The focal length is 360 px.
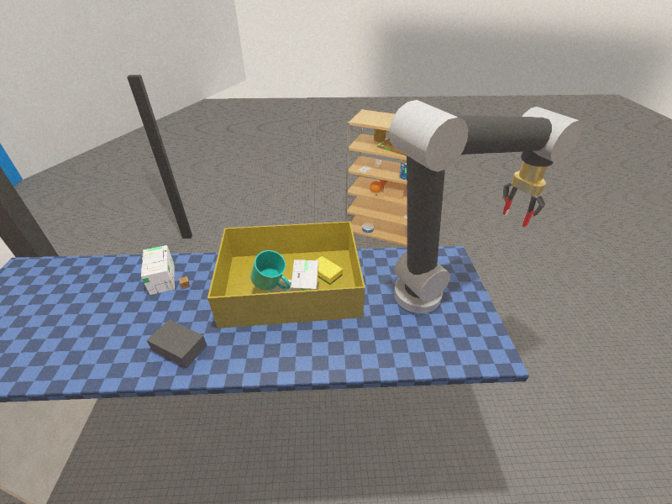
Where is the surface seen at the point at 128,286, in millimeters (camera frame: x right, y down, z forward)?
(-635, 104, 1094)

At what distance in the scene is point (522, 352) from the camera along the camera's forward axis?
1818 millimetres

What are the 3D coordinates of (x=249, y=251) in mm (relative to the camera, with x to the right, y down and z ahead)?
(-287, -1, 1188)

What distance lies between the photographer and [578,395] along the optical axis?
1642mm

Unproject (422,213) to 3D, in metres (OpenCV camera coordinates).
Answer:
(0.194, -0.086, 0.805)

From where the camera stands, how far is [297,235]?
1164 millimetres

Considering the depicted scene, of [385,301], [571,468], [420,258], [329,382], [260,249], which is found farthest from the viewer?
[571,468]

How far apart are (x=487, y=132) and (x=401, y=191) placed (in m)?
1.562

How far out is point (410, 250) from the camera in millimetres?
913

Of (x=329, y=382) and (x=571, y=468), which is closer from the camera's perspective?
(x=329, y=382)

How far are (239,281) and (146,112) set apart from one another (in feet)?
4.696

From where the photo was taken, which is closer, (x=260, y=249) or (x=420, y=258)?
(x=420, y=258)

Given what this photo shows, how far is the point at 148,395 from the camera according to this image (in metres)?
0.847

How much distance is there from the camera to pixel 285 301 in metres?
0.928

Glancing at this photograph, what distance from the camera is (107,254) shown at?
240.2cm

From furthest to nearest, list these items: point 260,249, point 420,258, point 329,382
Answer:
point 260,249, point 420,258, point 329,382

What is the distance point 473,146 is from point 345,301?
1.587 feet

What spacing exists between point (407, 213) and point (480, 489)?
46.20 inches

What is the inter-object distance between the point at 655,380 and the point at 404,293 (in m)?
1.566

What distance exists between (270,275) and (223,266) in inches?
5.82

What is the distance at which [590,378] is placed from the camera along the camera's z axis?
5.600ft

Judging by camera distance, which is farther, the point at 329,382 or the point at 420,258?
the point at 420,258

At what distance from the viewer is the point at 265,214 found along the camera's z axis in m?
2.771
